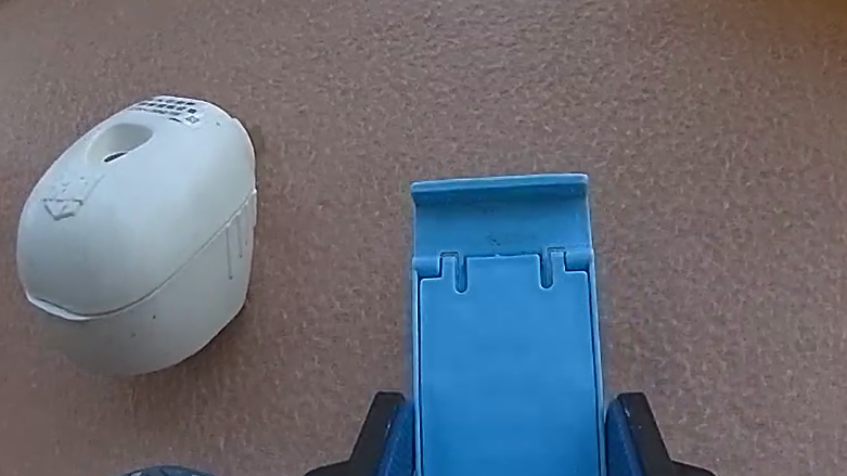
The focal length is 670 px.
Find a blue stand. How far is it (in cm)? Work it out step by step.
Pixel: (504, 375)
Endpoints: (411, 382), (602, 373)
Size in pixels = sqrt((602 - 411)**2 + (382 - 373)**2) = 191 px
Actual size ~ 3.5 cm
Depth = focal length * actual size / size in pixels = 670 * 3.5 / 191 = 12.3 cm
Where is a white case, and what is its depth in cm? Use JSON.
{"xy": [141, 234], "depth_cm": 12.7}
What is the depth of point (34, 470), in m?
0.160
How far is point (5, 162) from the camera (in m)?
0.204
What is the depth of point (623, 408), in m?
0.112
